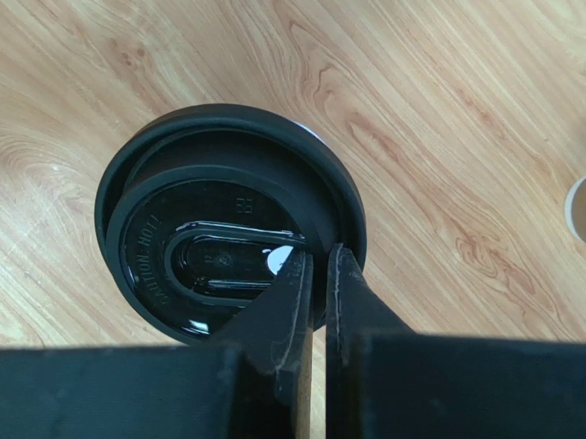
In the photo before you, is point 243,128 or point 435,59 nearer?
point 243,128

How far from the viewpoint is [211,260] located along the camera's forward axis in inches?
5.93

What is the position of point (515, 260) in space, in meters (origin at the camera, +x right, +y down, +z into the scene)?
(0.182, 0.034, 0.384)

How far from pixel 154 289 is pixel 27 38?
0.872 feet

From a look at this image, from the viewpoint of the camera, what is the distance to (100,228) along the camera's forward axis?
0.157m

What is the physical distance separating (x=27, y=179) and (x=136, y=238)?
235 millimetres

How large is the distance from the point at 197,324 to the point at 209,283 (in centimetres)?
1.5

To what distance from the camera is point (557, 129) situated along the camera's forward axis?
0.380m

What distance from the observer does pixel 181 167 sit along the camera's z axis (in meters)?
0.134

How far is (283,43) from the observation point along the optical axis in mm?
349

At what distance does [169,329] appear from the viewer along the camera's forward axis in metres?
0.161

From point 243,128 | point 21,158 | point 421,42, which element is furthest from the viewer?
point 421,42

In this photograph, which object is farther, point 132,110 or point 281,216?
point 132,110

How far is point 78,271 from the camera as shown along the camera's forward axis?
1.132 ft

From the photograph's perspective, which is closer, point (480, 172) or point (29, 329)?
point (29, 329)

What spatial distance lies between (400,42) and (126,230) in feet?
0.942

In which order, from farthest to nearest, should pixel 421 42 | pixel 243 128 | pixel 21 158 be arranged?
pixel 421 42
pixel 21 158
pixel 243 128

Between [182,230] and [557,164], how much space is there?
349 mm

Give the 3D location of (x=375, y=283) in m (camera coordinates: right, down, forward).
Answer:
(0.064, 0.050, 0.371)

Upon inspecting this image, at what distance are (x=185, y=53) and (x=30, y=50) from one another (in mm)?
103

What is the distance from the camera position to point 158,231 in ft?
0.477

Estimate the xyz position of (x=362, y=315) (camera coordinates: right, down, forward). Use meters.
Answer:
(0.013, 0.018, 0.090)

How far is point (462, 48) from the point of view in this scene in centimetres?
36.5
